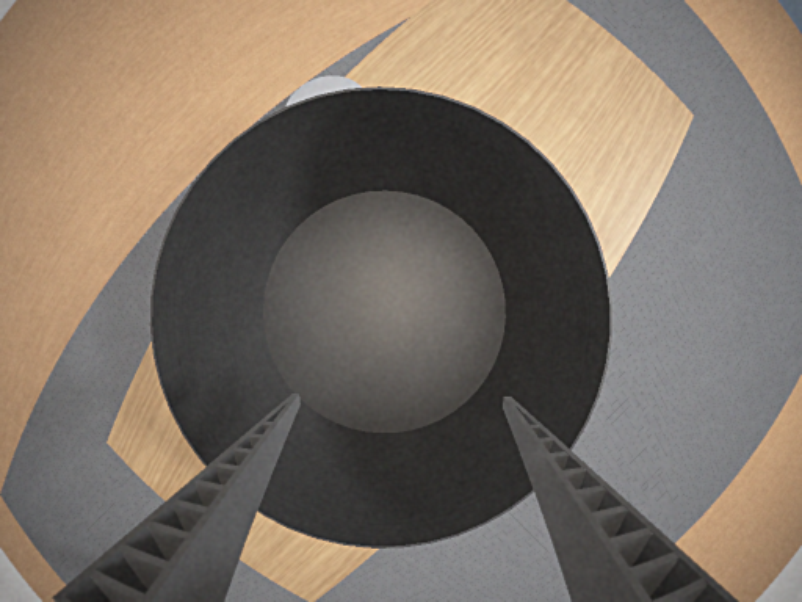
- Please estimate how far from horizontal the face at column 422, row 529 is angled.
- Around 89 deg.
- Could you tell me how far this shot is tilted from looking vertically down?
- Around 2 deg.
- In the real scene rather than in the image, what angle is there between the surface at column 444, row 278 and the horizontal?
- Around 0 deg.
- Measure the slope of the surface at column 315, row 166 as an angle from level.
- Around 75 deg.
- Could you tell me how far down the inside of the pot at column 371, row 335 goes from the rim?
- Around 4.4 inches.
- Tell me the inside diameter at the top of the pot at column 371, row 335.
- Around 9.3 inches.
